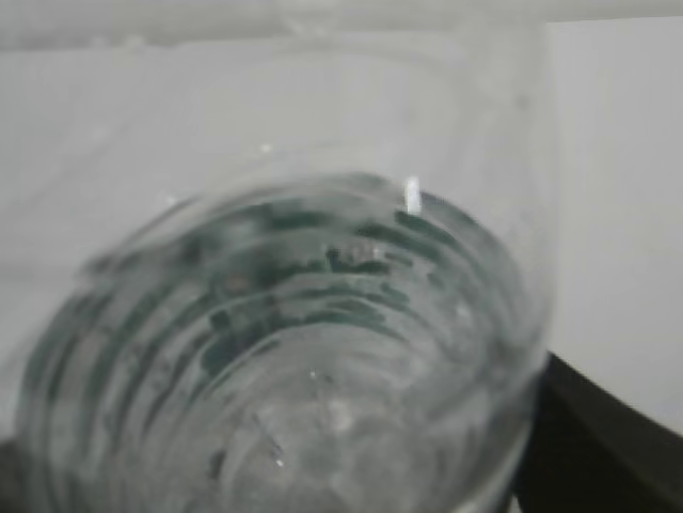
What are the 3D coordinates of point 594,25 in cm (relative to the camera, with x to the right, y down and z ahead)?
(15.4, -13.0, 32.4)

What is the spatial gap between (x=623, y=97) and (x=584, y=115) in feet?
0.086

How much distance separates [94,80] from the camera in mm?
365

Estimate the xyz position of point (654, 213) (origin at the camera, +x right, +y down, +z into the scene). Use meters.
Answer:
(0.116, -0.009, 0.197)

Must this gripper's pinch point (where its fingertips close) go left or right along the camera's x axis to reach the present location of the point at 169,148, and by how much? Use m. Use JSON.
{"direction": "left", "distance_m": 0.093}

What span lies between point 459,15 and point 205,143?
0.200 m

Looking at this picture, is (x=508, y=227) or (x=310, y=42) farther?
(x=310, y=42)

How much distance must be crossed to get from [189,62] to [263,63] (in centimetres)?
5.7

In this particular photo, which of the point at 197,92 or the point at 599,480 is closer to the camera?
the point at 599,480

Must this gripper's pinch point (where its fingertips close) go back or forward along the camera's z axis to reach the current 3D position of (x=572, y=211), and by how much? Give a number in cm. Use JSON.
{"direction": "forward", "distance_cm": 8.3}

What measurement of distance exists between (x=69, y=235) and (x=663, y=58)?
1.023 feet

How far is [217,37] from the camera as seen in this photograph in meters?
0.412

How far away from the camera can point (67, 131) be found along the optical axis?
1.025 ft

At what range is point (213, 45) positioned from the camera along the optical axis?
38.6 centimetres

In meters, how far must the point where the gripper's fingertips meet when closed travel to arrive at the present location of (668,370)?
0.098

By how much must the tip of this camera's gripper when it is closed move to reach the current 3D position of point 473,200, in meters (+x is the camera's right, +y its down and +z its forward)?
(0.055, -0.041, 0.096)

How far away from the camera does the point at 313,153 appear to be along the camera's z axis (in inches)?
10.26

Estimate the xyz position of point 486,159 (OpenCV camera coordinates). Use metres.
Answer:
(0.064, -0.035, 0.236)

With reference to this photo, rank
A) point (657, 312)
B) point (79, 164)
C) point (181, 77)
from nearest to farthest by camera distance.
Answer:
point (657, 312)
point (79, 164)
point (181, 77)

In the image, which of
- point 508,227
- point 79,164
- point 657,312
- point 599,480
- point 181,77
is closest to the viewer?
point 599,480

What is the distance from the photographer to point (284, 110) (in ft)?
0.975

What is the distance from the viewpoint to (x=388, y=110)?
28.1 centimetres

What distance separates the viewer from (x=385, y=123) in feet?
0.892

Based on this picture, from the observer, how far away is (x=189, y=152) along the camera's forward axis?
0.910ft

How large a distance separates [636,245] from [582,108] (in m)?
0.096

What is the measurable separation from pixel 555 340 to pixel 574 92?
159 millimetres

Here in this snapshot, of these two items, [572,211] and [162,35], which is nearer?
[572,211]
